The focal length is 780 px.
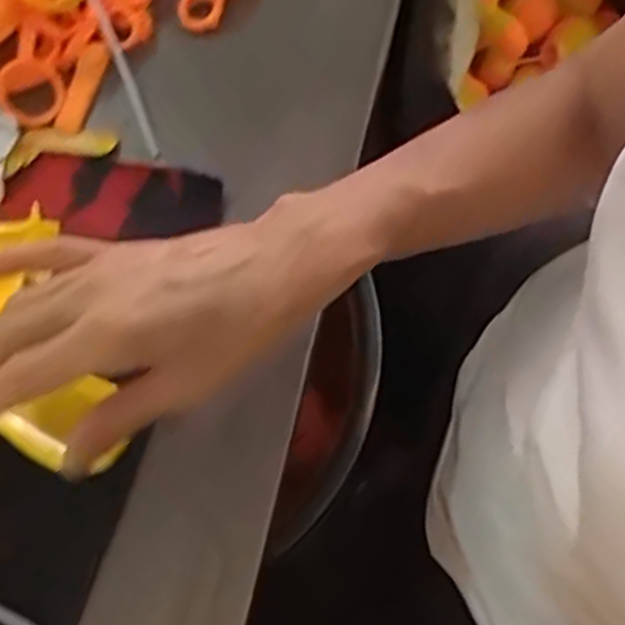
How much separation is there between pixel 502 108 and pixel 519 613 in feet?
0.781

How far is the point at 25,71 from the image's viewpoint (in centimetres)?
43.5

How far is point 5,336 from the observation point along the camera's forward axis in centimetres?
31.3

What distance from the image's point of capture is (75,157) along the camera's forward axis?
1.386ft

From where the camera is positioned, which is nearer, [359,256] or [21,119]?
[359,256]

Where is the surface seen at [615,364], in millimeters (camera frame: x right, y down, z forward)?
(104, 18, 264)

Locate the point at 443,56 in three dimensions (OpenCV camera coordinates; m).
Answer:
(0.110, -0.214, 0.660)

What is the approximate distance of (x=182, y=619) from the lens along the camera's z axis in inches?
13.16

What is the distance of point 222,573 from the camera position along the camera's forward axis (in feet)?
1.118

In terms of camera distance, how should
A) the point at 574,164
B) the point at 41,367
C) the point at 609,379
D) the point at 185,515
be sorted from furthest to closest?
the point at 574,164
the point at 185,515
the point at 41,367
the point at 609,379

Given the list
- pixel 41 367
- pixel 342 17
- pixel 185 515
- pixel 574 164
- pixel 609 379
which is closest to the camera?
pixel 609 379

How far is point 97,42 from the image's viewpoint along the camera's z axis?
1.462 feet

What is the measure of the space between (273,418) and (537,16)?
707 mm

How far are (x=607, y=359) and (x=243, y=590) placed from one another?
18.5 cm

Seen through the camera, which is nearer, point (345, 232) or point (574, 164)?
point (345, 232)

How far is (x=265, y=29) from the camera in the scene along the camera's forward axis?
0.455 m

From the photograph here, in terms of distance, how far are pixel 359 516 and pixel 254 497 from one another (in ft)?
0.554

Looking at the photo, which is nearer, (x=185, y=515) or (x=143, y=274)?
(x=143, y=274)

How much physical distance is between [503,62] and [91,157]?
0.592 m

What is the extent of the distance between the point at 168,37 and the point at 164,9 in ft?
0.080

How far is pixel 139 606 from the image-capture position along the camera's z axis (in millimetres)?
335

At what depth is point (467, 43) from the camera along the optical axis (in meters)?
0.677

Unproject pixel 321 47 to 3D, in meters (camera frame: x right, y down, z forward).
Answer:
(0.005, -0.149, 0.446)
